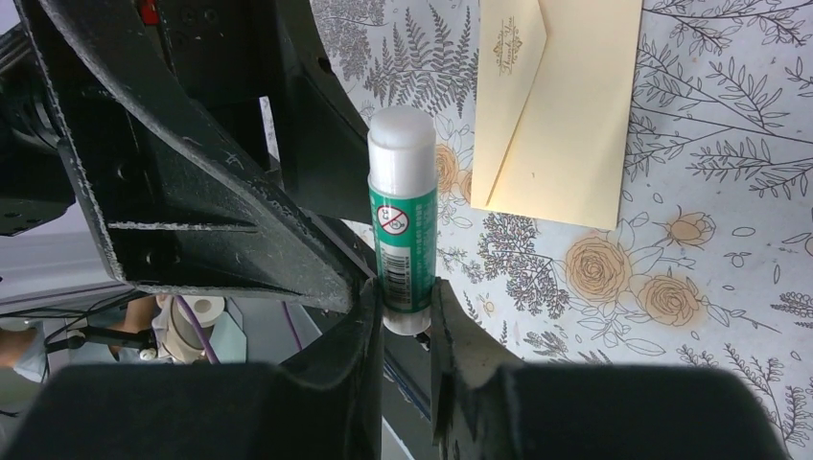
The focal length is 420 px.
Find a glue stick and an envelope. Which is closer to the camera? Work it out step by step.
Glue stick: pixel (402, 179), depth ≈ 10.3 cm
Envelope: pixel (557, 43), depth ≈ 24.7 cm
Compare the depths: 10.3 < 24.7
Closer to the camera: glue stick
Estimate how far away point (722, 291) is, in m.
0.197
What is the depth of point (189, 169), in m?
0.129
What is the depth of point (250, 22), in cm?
16.2
